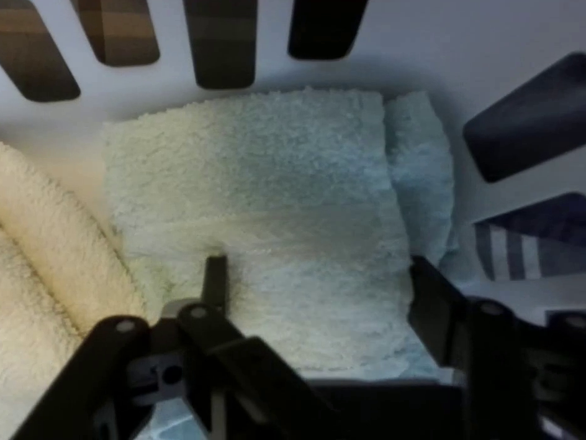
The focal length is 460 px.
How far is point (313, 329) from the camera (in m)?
0.153
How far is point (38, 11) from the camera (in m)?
0.130
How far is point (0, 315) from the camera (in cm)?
14.4
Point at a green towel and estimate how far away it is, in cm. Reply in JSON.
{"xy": [263, 166], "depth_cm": 15.2}
